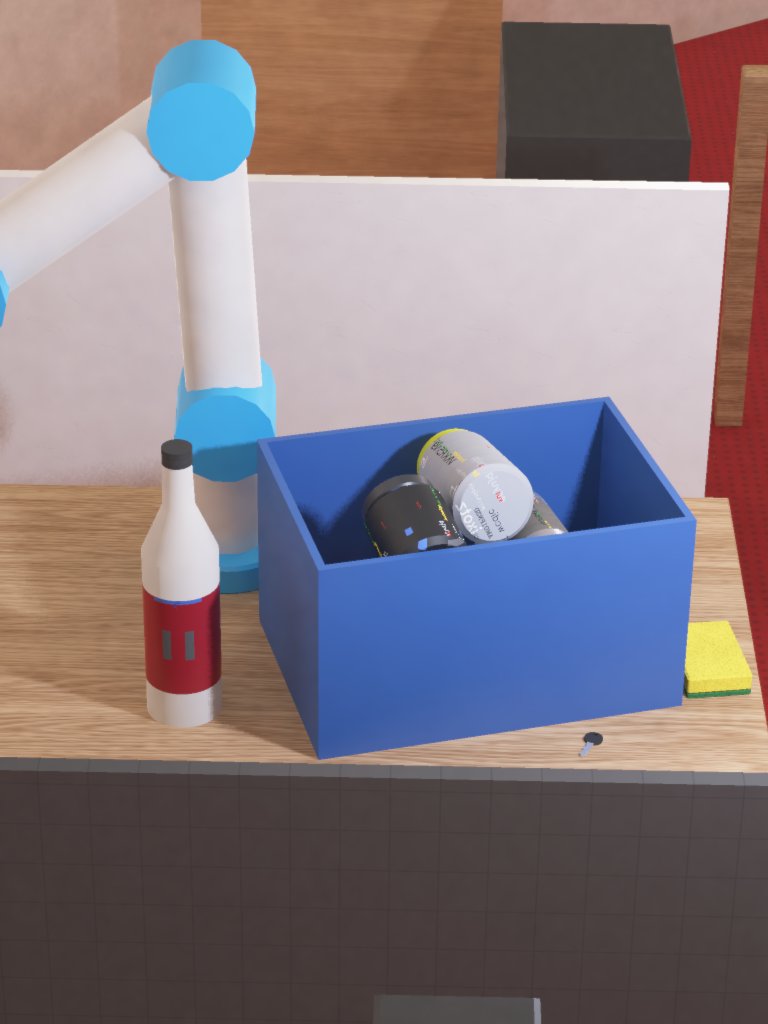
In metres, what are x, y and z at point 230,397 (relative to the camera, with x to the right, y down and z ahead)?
(-0.159, -0.119, 2.890)

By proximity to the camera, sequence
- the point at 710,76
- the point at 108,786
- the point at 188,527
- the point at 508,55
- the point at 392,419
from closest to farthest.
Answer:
the point at 108,786 → the point at 188,527 → the point at 392,419 → the point at 508,55 → the point at 710,76

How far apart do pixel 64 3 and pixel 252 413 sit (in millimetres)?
3090

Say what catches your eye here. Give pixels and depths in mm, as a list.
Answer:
- key (590, 742): 2771 mm
- sponge (714, 662): 2857 mm

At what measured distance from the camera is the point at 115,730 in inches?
109.65

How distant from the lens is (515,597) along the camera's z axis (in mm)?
2710

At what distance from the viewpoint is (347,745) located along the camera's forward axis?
274.6 centimetres

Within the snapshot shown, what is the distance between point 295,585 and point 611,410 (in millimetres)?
403

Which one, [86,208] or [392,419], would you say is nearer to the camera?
[86,208]

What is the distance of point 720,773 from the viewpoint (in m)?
2.522

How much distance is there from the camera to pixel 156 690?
278.0 centimetres

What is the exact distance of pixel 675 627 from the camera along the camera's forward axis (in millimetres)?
2780

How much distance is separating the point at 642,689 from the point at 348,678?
0.313 metres

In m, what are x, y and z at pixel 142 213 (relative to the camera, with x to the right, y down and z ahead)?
(-0.292, -0.360, 3.370)

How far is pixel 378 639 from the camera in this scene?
8.831 ft

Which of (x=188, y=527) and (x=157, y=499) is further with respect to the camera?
(x=157, y=499)

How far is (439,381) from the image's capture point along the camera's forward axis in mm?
3480

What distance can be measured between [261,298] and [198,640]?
78.6 centimetres
